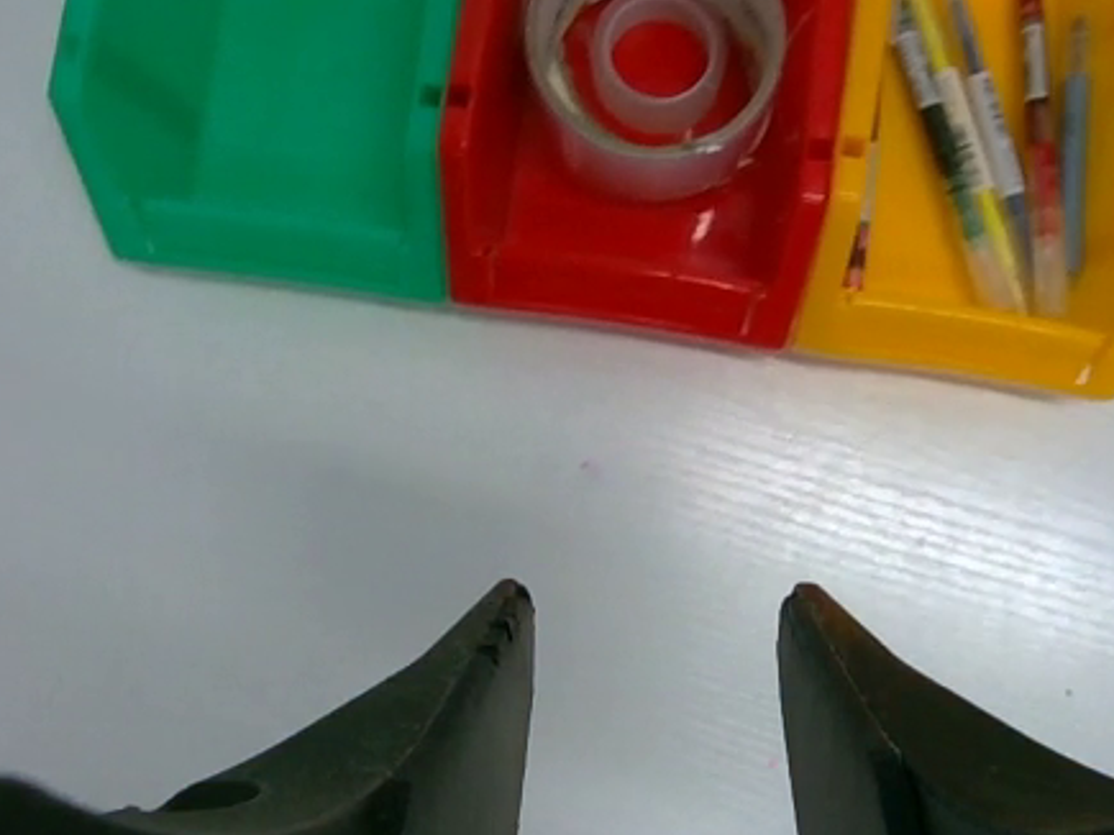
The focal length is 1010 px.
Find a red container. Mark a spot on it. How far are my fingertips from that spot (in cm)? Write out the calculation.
Where the fingertips would meet: pixel (654, 606), depth ≈ 14.9 cm
Red container: pixel (738, 249), depth ≈ 37.1 cm
Forward = object depth - fingertip depth = 37.1 - 14.9 = 22.2 cm
Right of the fingertips ≈ 2.8 cm
Down from the fingertips ≈ -9.6 cm
Straight-line distance = sqrt(forward^2 + right^2 + down^2) = sqrt(22.2^2 + 2.8^2 + (-9.6)^2) = 24.3 cm
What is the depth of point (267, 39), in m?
0.378
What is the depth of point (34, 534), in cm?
36.9
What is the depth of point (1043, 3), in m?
0.383
